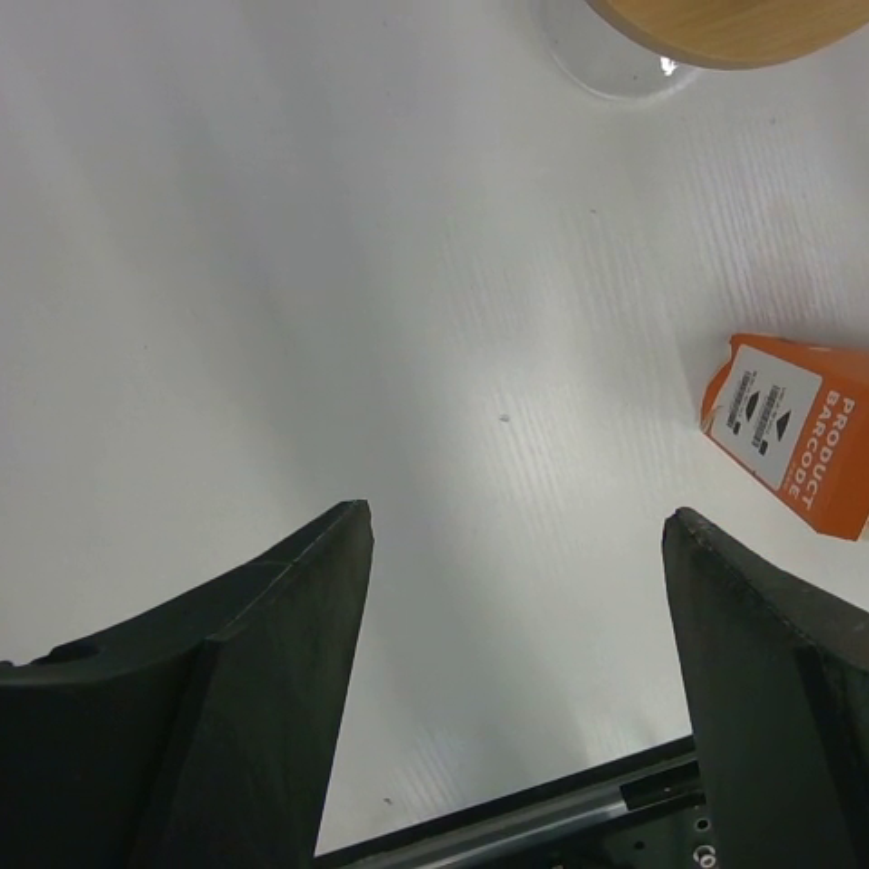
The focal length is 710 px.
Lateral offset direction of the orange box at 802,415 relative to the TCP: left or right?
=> Right.
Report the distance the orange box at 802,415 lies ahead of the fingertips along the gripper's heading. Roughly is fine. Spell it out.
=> Ninety-nine millimetres.
